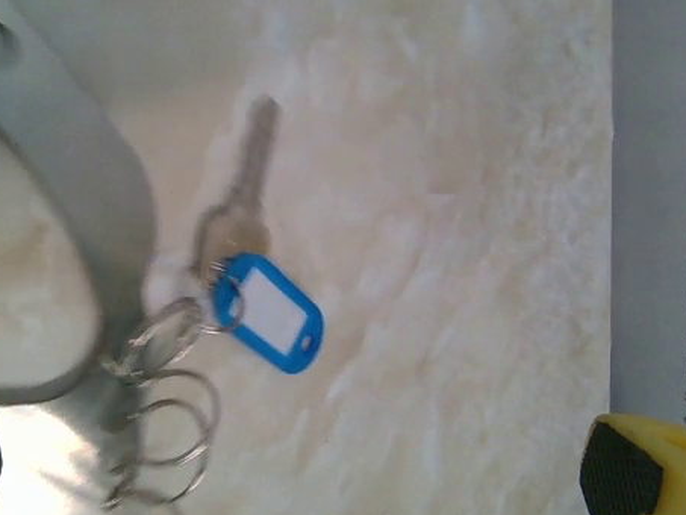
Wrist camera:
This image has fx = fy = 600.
Find the depth of the blue-tag key at (264, 309). Answer in a sentence.
I'd say 16.7 centimeters.
Camera distance of the spot at pixel (162, 176)? Tell me briefly.
Approximately 13.5 centimeters.
What depth does the camera see the spot at pixel (205, 26) at? Tell me briefly.
Maybe 13.8 centimeters.
